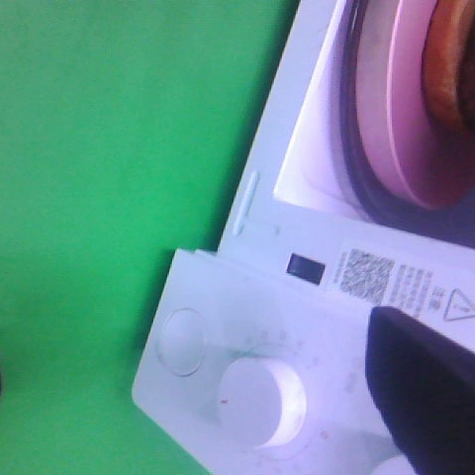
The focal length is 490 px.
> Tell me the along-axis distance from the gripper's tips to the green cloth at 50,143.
About 133 millimetres along the axis.
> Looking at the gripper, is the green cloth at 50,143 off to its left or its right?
Confirmed: left.
